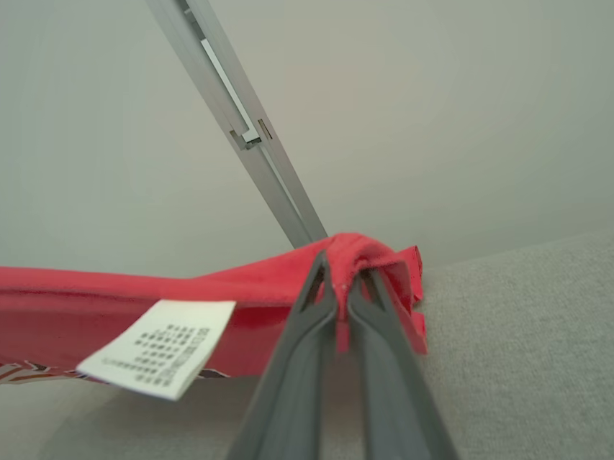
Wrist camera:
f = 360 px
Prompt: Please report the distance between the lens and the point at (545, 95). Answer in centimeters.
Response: 45.2

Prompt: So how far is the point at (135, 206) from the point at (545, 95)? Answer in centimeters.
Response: 70.8

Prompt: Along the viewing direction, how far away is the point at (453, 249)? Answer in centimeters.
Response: 61.1

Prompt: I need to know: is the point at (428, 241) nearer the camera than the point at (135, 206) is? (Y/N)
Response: Y

